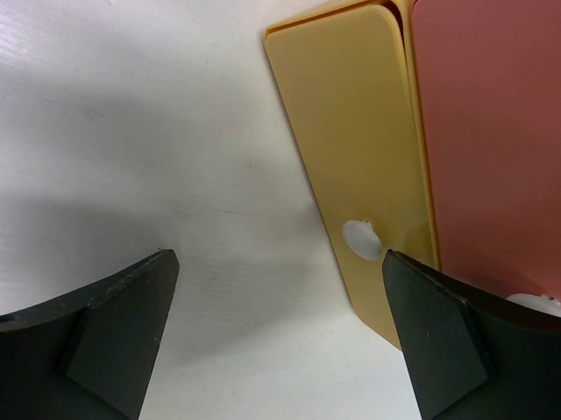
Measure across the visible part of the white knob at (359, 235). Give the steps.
Physical span ≈ 2.1 cm
Opposite edges: (350, 221), (375, 260)
Apparent span = √((375 - 350)² + (260 - 221)²) = 46 px
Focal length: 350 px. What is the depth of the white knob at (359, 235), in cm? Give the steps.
Depth = focal length · physical span / apparent span = 350 · 2.1 / 46 = 16.0 cm
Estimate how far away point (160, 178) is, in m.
0.139
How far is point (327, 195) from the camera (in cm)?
16.7
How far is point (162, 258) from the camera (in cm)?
13.4
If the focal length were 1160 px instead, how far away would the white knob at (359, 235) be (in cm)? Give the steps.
Depth = focal length · physical span / apparent span = 1160 · 2.1 / 46 = 53.0 cm
